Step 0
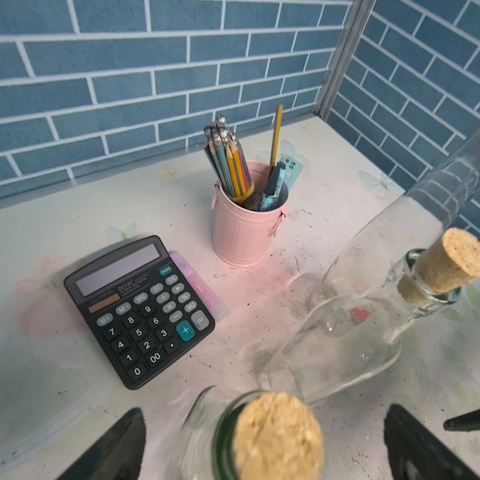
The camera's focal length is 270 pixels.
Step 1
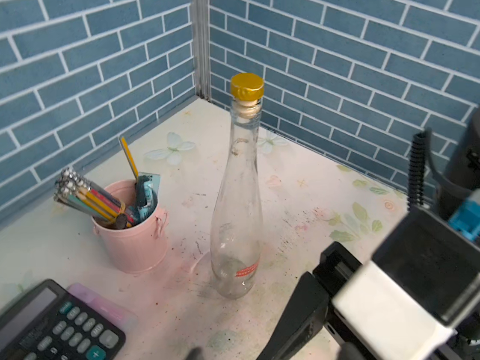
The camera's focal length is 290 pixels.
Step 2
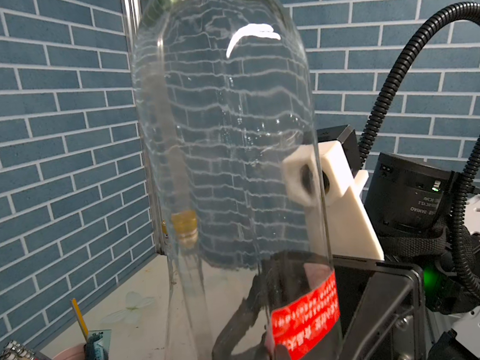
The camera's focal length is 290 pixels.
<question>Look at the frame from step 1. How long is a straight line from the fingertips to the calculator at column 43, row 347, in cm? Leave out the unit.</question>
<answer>44</answer>
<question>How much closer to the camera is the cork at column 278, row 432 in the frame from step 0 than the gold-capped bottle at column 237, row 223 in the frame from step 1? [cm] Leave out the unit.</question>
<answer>29</answer>
